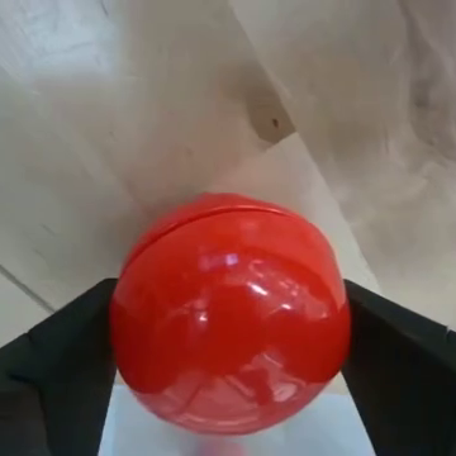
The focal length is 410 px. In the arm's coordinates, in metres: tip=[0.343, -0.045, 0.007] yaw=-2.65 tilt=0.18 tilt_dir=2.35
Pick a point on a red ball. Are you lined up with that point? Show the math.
Red ball: at (229, 310)
Where the gripper would land: (237, 299)
Offset right in the image ≈ -0.006 m
Offset up in the image ≈ 0.018 m (as if seen from straight overhead; perspective puts the point's pixel below the landing spot)
Image right, in the arm's axes = (cos(yaw), sin(yaw)) = (cos(-2.65), sin(-2.65)) = (-0.882, -0.472)
Image up, in the arm's axes = (-sin(yaw), cos(yaw)) = (0.472, -0.882)
Move = offset right × image right + offset up × image up = -0.006 × (-0.882, -0.472) + 0.018 × (0.472, -0.882) = (0.014, -0.013) m
New position = tip + move = (0.343, -0.045) + (0.014, -0.013) = (0.357, -0.058) m
Length of the move = √(0.014² + (-0.013)²) = 0.019 m
Lined up (within 0.02 m)? 0.019 < 0.02, so yes
